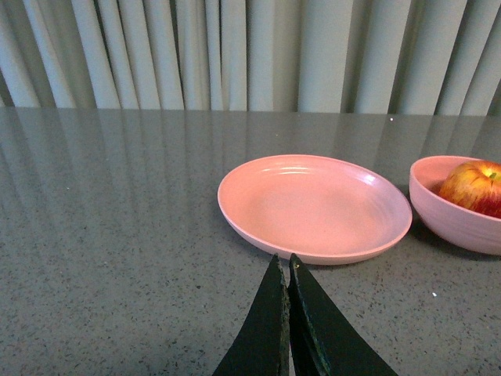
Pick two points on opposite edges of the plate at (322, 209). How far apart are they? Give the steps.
Real size: about 18.4 cm
Opposite edges: (219, 189), (408, 229)
Size in the image = sqrt((408 - 219)^2 + (229 - 189)^2) = 193 px
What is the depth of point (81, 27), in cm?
60.4
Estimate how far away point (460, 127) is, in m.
0.634
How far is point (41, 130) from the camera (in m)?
0.575
